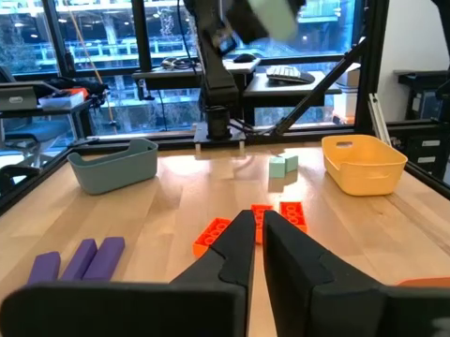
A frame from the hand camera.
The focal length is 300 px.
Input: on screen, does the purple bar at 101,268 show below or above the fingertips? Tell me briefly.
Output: In the image, the purple bar at 101,268 is below the fingertips.
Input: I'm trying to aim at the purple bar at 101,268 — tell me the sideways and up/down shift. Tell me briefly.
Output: 157 millimetres left and 164 millimetres down in the gripper frame.
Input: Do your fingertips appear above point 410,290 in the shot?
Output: Yes.
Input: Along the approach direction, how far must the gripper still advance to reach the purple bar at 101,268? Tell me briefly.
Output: That'd be 186 millimetres.
